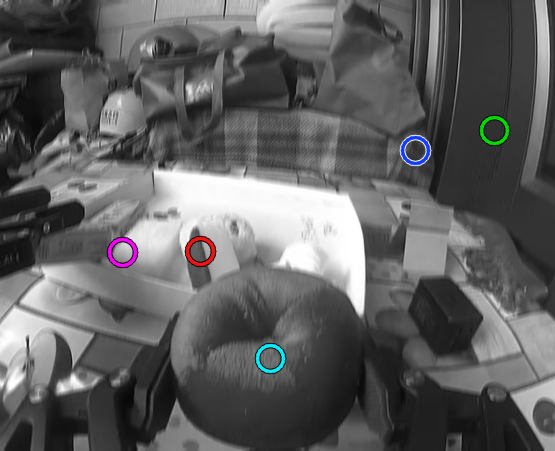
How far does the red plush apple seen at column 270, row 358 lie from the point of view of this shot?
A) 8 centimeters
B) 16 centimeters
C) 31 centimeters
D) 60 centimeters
A
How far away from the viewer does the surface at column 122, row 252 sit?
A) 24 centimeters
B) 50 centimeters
A
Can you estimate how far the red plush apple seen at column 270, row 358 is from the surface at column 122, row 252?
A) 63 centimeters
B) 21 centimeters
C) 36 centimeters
B
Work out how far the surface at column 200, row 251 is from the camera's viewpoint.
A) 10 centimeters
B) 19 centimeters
B
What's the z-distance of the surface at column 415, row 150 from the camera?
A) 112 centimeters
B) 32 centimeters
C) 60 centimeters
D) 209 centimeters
C
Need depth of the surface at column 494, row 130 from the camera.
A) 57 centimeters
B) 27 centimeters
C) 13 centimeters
A
